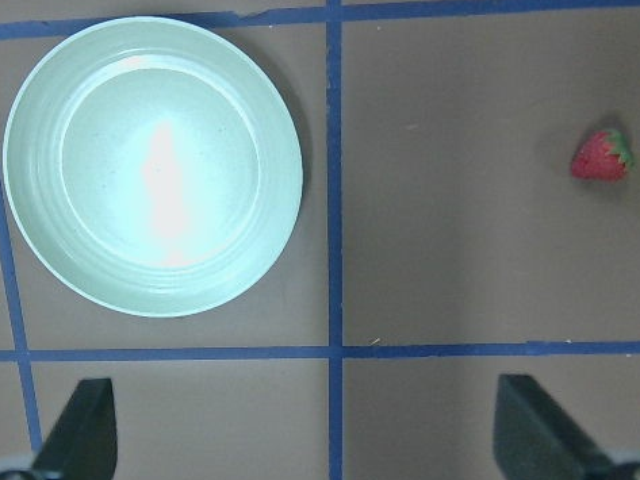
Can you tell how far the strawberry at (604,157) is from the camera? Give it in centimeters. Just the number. 39.2
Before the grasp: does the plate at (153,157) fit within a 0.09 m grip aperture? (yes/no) No.
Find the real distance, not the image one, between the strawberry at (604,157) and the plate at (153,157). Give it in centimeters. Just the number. 28.8
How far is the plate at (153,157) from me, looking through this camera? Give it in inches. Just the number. 16.9
